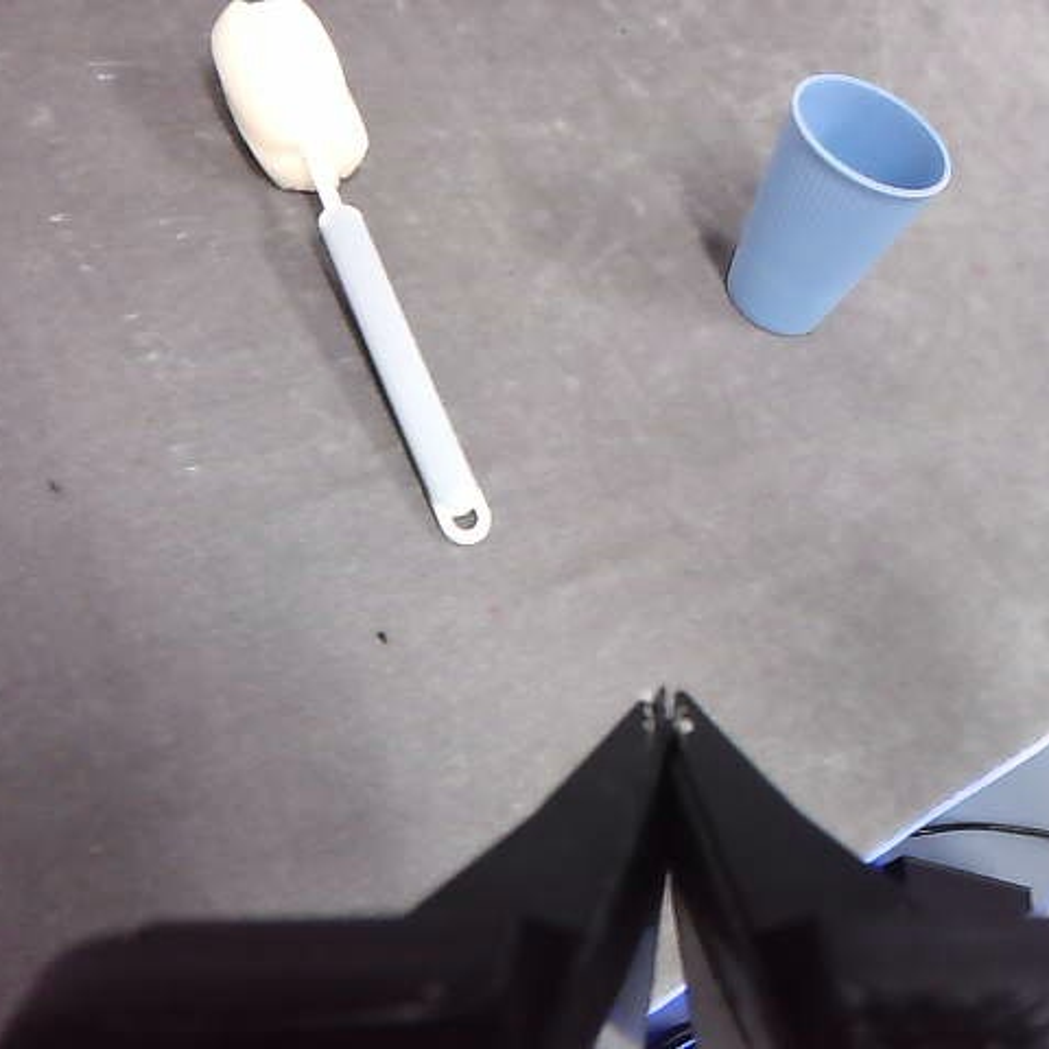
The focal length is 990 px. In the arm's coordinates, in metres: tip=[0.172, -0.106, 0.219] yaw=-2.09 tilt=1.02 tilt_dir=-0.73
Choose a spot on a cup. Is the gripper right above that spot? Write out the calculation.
Cup: pixel (816, 186)
Where the gripper would land: (438, 1024)
Offset right in the image ≈ 0.114 m
Offset up in the image ≈ 0.336 m
Image right, in the arm's axes = (cos(yaw), sin(yaw)) = (cos(-2.09), sin(-2.09)) = (-0.496, -0.868)
Image up, in the arm's axes = (-sin(yaw), cos(yaw)) = (0.868, -0.496)
Move = offset right * image right + offset up * image up = 0.114 * (-0.496, -0.868) + 0.336 * (0.868, -0.496) = (0.235, -0.266) m
Target = tip + move = (0.172, -0.106) + (0.235, -0.266) = (0.407, -0.372) m
Distance to move = sqrt(0.235^2 + (-0.266)^2) = 0.355 m
Lined up (within 0.02 m)? 0.355 >= 0.02, so no
